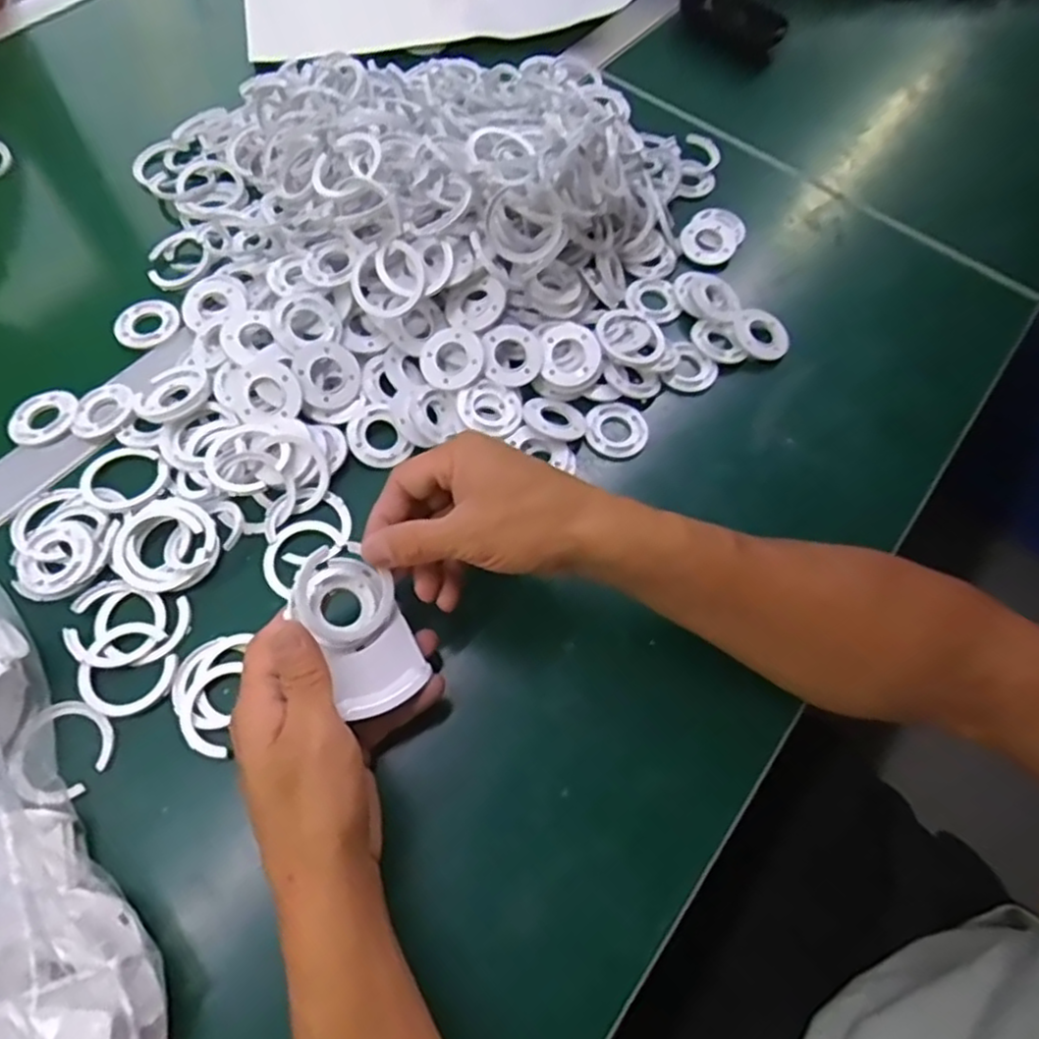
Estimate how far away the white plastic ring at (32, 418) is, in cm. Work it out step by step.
Endpoints: (7, 428), (77, 408)
Physical size ≈ 4.8 cm
Size in pixels = sqrt((77 - 7)^2 + (428 - 408)^2) = 73 px
Focal length ≈ 680 px
Depth = focal length * physical size / size in pixels = 680 * 4.8 / 73 = 44.7 cm
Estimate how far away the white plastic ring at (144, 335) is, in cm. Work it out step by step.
Endpoints: (114, 324), (180, 324)
Physical size ≈ 4.8 cm
Size in pixels = 180 - 114 = 66 px
Depth = focal length * physical size / size in pixels = 680 * 4.8 / 66 = 49.5 cm
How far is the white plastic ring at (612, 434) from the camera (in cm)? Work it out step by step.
Endpoints: (585, 432), (648, 431)
Physical size ≈ 4.4 cm
Size in pixels = sqrt((648 - 585)^2 + (432 - 431)^2) = 63 px
Depth = focal length * physical size / size in pixels = 680 * 4.4 / 63 = 47.5 cm
